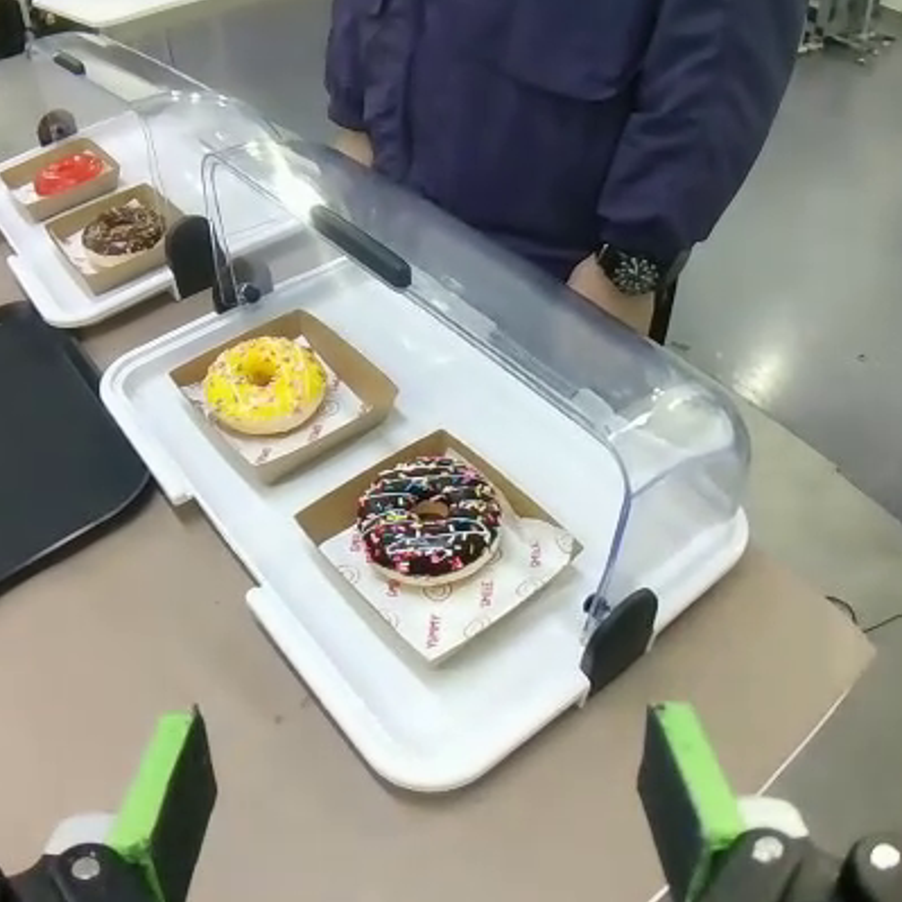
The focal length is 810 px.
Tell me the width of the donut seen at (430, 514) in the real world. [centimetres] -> 9.2 centimetres
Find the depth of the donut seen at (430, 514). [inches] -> 20.9 inches
